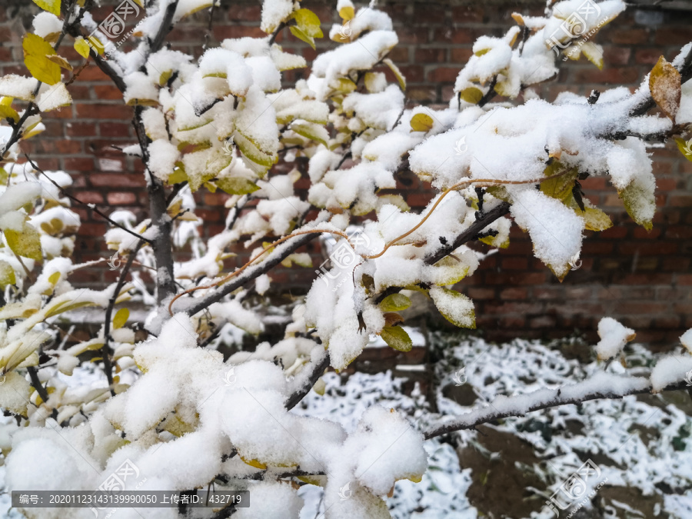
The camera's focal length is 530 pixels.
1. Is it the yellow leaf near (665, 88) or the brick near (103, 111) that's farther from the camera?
The brick
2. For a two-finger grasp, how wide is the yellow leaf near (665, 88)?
About 1.3 inches
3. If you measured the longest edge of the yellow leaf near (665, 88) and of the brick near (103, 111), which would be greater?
The brick
